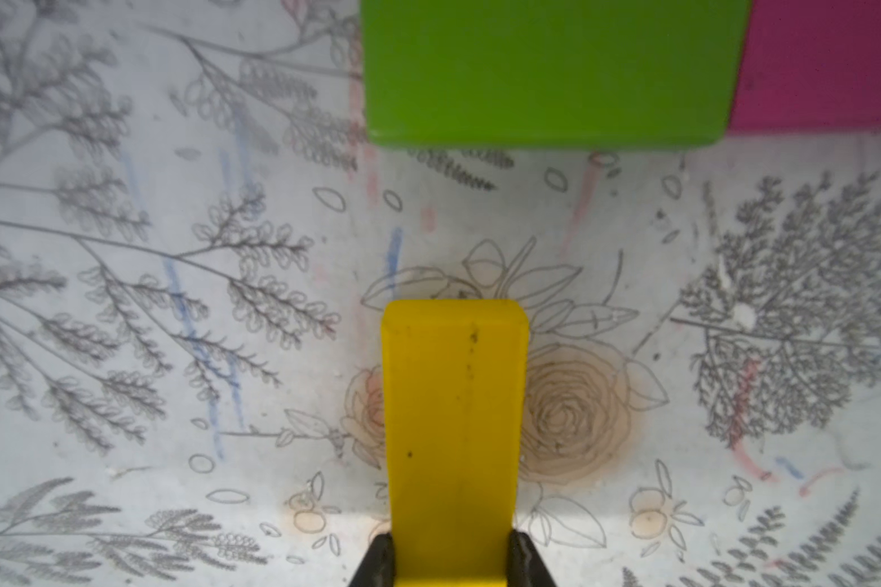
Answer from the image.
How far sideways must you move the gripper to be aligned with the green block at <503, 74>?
Should be 8 millimetres to the right.

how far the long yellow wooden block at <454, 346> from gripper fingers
Approximately 53 millimetres.

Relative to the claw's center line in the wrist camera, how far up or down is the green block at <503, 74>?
Offset is 96 millimetres up.

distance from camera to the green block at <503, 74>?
The camera is 61 millimetres from the green block at <503, 74>.

